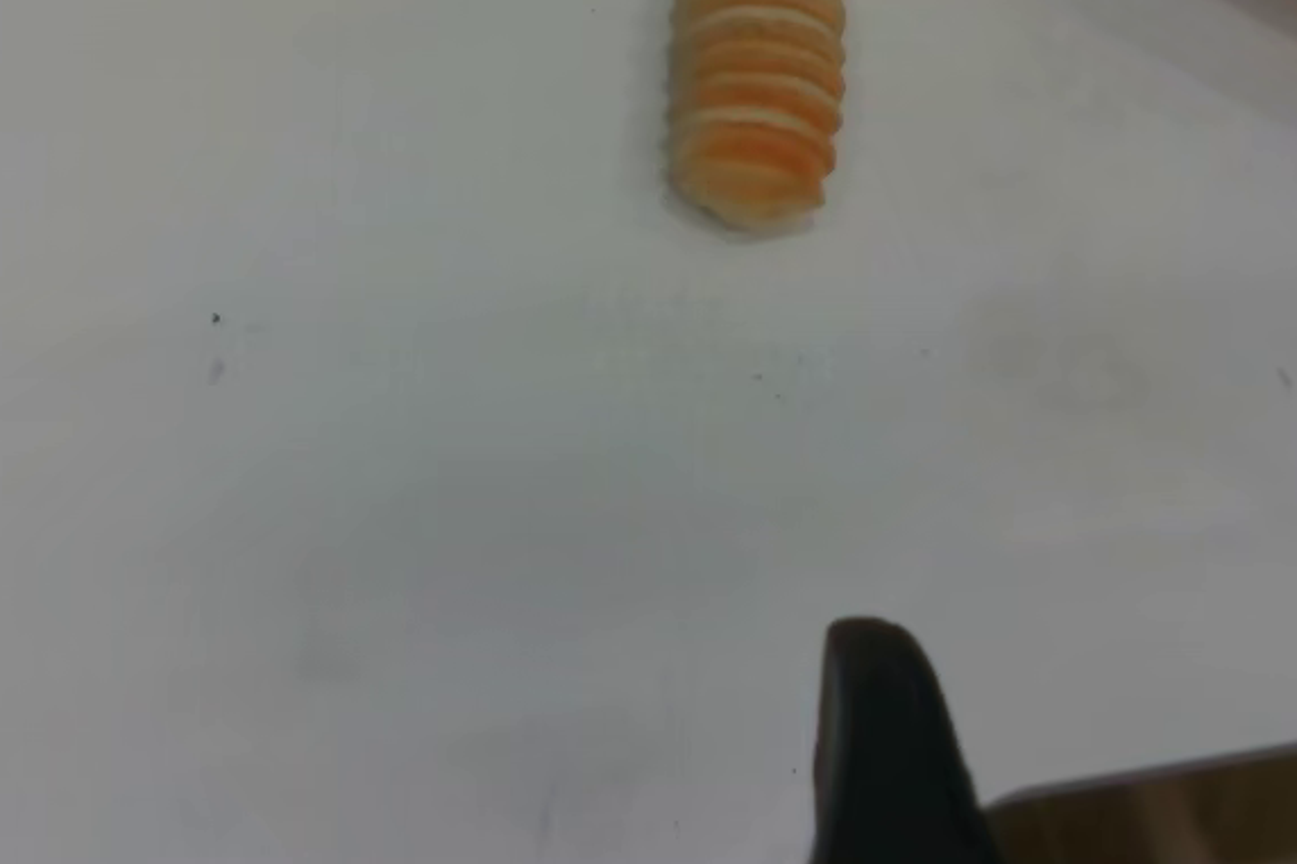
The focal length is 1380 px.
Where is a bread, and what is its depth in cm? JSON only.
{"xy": [756, 85], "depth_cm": 49.4}
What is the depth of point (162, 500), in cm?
46.5
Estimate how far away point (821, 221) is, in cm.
51.7
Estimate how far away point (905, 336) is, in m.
0.494
